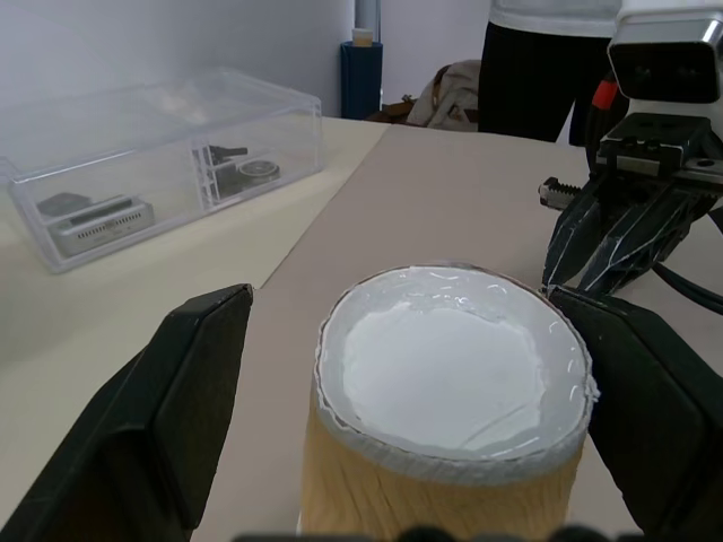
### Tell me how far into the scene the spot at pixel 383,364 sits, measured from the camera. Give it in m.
It's 0.082 m away.

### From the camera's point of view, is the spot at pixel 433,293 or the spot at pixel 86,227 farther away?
The spot at pixel 86,227 is the more distant one.

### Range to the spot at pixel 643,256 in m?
0.178 m, roughly.

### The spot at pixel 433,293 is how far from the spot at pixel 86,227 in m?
0.411 m

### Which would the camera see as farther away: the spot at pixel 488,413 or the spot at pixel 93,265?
Farther: the spot at pixel 93,265

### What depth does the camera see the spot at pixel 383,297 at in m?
The camera is 0.095 m from the spot at pixel 383,297.

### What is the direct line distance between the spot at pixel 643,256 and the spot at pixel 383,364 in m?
Close to 0.147 m.

